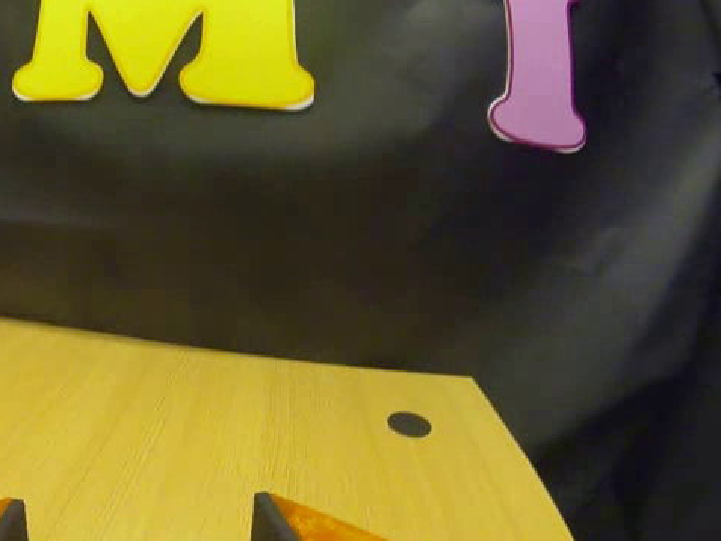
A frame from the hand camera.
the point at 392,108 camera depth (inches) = 21.6
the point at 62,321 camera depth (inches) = 22.8
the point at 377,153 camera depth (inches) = 22.1
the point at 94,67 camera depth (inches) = 18.4
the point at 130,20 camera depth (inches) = 18.2
